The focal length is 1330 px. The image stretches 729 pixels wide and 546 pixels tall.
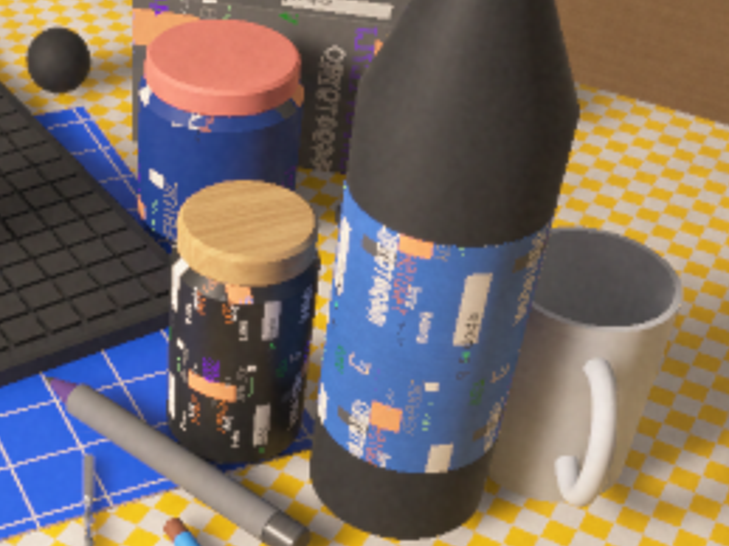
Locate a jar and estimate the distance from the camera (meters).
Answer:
(215,113), 0.653 meters

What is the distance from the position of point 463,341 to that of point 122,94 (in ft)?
1.332

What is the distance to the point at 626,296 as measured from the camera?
59.5 centimetres

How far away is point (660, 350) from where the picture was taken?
21.86 inches

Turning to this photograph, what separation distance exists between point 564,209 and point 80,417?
0.320m

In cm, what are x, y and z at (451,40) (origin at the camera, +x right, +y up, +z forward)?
(2.7, 7.3, 44.1)

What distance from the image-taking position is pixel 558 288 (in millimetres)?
604

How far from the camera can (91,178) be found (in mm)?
723

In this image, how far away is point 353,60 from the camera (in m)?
0.738

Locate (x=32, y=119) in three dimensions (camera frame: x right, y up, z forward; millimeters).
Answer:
(-192, 90, 765)

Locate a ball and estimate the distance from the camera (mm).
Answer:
(57,60), 795 mm

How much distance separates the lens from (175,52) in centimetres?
67.4

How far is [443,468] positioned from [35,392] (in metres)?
0.196

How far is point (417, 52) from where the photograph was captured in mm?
447

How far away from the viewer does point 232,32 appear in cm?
69.6
